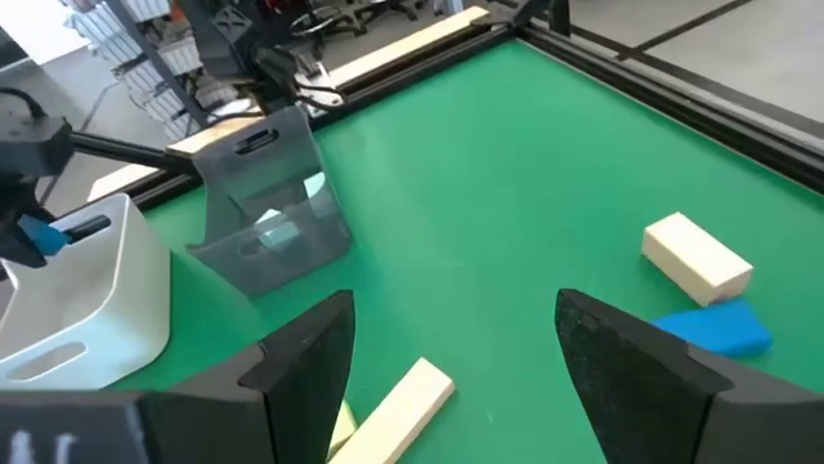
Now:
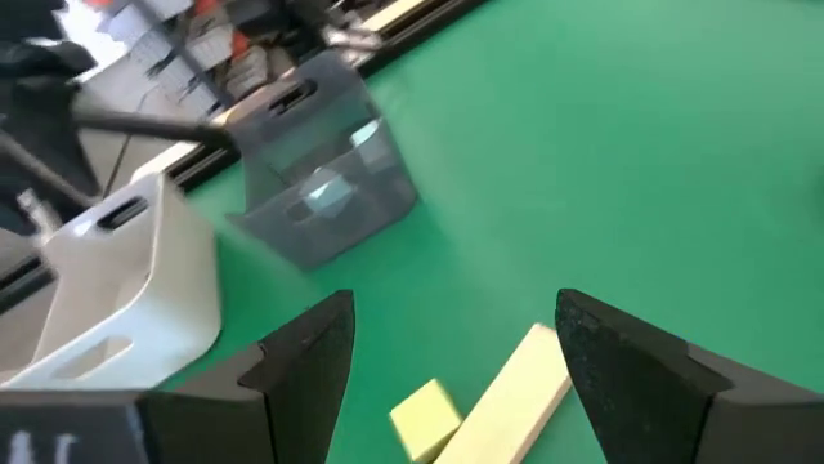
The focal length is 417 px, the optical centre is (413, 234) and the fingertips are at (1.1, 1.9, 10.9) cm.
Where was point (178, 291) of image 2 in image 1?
[134, 304]
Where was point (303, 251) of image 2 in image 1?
[252, 280]
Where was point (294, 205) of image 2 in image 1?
[249, 241]
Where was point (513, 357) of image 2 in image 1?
[401, 382]
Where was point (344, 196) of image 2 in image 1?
[293, 236]
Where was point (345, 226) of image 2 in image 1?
[291, 260]
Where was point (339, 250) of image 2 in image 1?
[284, 280]
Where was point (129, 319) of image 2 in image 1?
[88, 327]
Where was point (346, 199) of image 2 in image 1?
[294, 239]
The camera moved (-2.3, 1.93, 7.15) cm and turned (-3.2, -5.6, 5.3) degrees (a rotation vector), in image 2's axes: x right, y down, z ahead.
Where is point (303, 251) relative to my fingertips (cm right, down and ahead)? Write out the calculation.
Match in image 1: (252, 280)
Lens distortion: small
Corrected for the turn = (252, 280) rotated by (3.2, 5.6, -5.3) degrees = (302, 268)
Disparity in y = 268 - 251 = 17 px
Pixels from centre = 268 - 234 = 34 px
Depth = (focal length · move down - pixels from centre · move ahead) / disparity = (417 · 1.93 - 34 · 7.15) / 17 = (804.81 - 243.1) / 17 = 561.71 / 17 = 33.0 cm
Right of the camera = (x - centre x) · depth / focal length = (303 - 413) · 33.0 / 417 = -8.7 cm
Down from the camera = (y - centre y) · depth / focal length = (251 - 234) · 33.0 / 417 = 1.3 cm
Offset = (right, down, depth) - fingertips = (-8.7, 1.3, 33.0) - (1.1, 1.9, 10.9) = (-9.8, -0.6, 22.1) cm
Would the fingertips close on that exact spot? no
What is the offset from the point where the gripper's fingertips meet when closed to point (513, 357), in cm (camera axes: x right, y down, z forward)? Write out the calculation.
Match in image 1: (401, 382)
Lens distortion: small
Corrected for the turn = (401, 382) rotated by (3.2, 5.6, -5.3) degrees = (454, 355)
Disparity in x = 454 - 513 = -59 px
Pixels from centre = 454 - 413 = 41 px
Depth = (focal length · move right - pixels from centre · move ahead) / disparity = (417 · (-2.3) - 41 · 7.15) / (-59) = (-959.1 - 293.15) / (-59) = -1252.25 / (-59) = 21.2 cm
Right of the camera = (x - centre x) · depth / focal length = (513 - 413) · 21.2 / 417 = 5.1 cm
Down from the camera = (y - centre y) · depth / focal length = (357 - 234) · 21.2 / 417 = 6.3 cm
Offset = (right, down, depth) - fingertips = (5.1, 6.3, 21.2) - (1.1, 1.9, 10.9) = (4.0, 4.4, 10.3) cm
Would the fingertips close on that exact spot? no
